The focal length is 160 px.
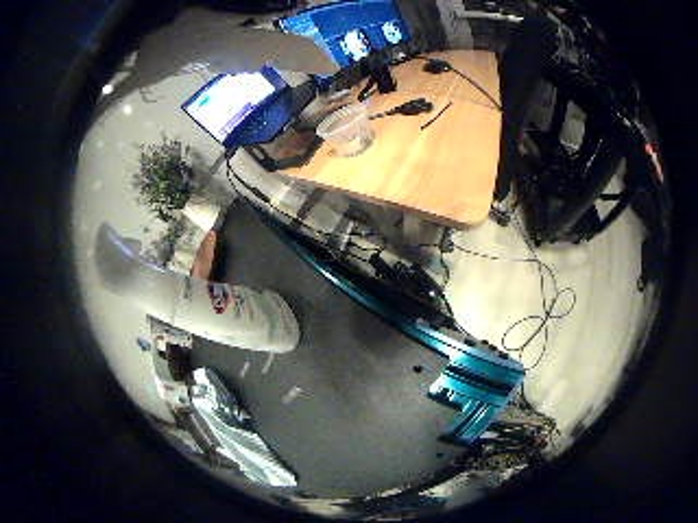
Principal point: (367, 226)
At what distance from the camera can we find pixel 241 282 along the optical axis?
0.28 metres

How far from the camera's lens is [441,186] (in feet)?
0.74

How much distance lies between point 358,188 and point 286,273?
0.19m

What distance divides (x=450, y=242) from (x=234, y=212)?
3.328ft

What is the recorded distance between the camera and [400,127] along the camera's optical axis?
0.34 metres

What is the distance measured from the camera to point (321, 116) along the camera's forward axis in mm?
595

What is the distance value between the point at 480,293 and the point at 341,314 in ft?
2.85

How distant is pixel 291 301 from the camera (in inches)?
8.48

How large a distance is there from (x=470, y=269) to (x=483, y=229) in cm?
25.8

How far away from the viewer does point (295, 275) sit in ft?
0.78

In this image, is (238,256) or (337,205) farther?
(337,205)

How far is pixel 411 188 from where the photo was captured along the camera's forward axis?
0.24 metres

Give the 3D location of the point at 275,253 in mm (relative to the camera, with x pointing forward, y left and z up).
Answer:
(279, 178, -62)

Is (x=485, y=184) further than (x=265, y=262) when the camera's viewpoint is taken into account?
No

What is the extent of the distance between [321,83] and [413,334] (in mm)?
630

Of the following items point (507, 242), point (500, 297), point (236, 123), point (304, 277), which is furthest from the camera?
point (507, 242)

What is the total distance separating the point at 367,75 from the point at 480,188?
3.365 feet

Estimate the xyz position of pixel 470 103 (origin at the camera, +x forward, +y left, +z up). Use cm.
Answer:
(30.3, -24.6, 28.9)

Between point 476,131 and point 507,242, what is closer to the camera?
point 476,131

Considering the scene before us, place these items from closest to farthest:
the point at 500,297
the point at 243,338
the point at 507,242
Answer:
the point at 243,338
the point at 500,297
the point at 507,242

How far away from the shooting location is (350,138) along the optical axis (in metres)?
0.30

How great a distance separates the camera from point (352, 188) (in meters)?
0.29

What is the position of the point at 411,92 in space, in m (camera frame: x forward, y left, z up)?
(0.429, -0.132, 0.413)
